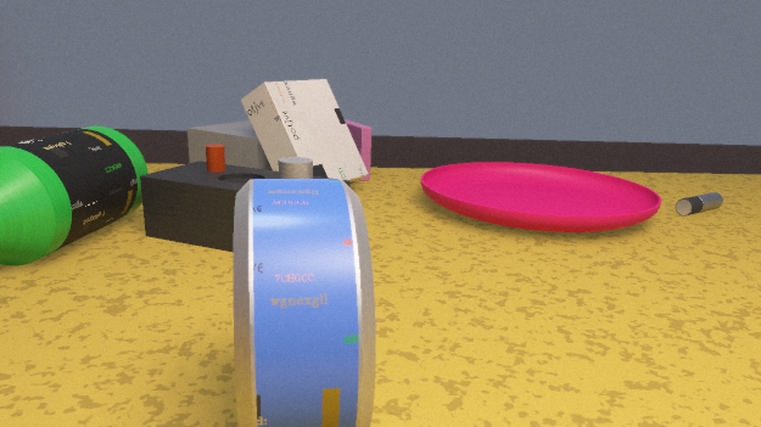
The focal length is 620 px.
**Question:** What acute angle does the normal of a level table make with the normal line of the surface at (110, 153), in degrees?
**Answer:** About 51 deg

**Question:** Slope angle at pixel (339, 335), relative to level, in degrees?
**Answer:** About 73 deg

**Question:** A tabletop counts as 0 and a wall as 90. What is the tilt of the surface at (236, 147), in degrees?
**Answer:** About 90 deg

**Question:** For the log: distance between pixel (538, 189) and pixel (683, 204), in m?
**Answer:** About 0.118 meters

